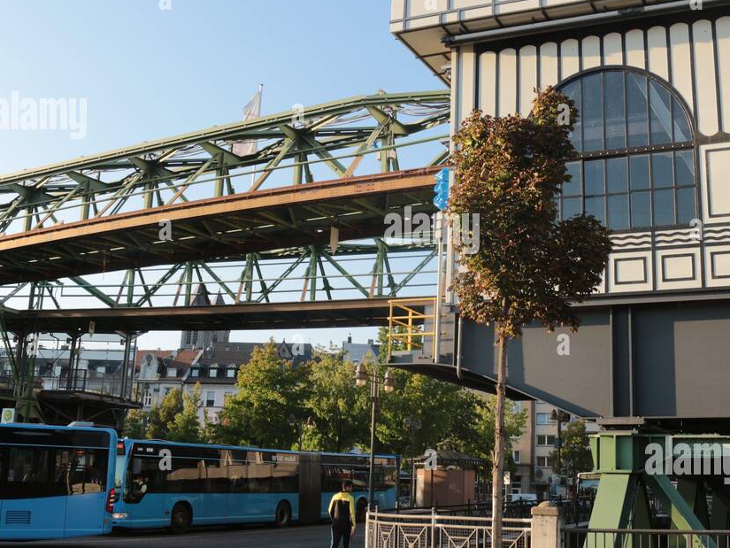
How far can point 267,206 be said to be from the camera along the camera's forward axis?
25284mm

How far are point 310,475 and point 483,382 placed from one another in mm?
21077

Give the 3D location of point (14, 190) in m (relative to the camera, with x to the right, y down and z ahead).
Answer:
(-14.27, -3.40, 35.95)

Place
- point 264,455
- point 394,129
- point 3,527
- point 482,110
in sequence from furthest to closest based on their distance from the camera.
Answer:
point 264,455 > point 394,129 > point 3,527 > point 482,110

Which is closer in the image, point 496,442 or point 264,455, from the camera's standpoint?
point 496,442

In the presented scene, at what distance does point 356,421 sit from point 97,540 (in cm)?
2228

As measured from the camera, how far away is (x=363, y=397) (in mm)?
47014

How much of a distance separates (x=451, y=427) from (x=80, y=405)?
68.2 ft

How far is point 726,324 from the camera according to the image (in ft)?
44.9

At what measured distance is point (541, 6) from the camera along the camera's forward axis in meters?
15.9

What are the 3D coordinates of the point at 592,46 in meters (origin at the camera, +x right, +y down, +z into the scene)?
(4.33, -4.33, 15.87)

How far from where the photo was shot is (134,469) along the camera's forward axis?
29.3 metres

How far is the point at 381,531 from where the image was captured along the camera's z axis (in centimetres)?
1514

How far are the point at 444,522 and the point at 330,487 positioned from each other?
24.7 m

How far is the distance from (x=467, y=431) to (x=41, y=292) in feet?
82.8

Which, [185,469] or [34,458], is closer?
[34,458]

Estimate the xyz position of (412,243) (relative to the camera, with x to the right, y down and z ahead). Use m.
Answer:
(2.05, -1.32, 36.04)

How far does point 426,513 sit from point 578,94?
391 inches

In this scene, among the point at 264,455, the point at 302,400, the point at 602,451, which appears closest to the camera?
the point at 602,451

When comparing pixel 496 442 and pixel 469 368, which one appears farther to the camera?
pixel 469 368

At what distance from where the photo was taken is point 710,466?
46.5ft

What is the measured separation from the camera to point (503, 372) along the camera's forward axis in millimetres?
10176

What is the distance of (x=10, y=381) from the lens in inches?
1733
